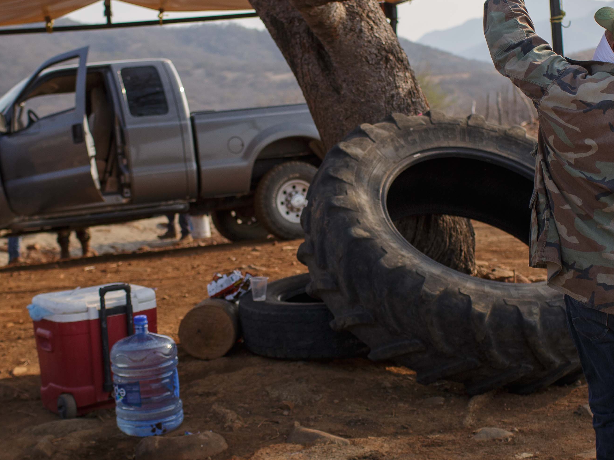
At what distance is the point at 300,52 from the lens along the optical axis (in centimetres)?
549

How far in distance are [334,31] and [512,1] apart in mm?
2332

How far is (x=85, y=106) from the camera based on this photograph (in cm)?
957

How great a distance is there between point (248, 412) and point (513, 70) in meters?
2.18

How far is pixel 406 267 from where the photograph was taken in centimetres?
418

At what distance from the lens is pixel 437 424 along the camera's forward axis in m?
3.92

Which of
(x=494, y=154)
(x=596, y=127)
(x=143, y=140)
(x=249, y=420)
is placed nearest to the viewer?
(x=596, y=127)

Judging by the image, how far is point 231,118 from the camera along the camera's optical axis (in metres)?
10.0

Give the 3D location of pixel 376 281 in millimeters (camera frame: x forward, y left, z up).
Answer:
(4191, -338, -246)

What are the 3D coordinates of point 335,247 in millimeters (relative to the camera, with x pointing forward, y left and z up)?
(4381, -148, -88)

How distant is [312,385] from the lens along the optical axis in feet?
14.5

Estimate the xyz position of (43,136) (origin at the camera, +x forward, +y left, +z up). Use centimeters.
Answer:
(956, 284, 102)

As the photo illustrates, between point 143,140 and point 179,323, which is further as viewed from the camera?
point 143,140

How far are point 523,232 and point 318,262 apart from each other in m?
1.87

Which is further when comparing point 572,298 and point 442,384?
point 442,384

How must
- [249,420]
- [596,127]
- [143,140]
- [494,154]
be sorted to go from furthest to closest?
1. [143,140]
2. [494,154]
3. [249,420]
4. [596,127]

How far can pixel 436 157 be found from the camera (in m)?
5.20

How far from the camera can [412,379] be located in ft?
14.9

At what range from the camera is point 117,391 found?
4.09 m

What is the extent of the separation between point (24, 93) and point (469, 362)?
7.23 metres

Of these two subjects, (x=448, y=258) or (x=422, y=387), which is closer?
(x=422, y=387)

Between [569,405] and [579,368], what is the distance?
20cm

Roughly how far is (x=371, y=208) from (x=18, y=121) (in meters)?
6.40
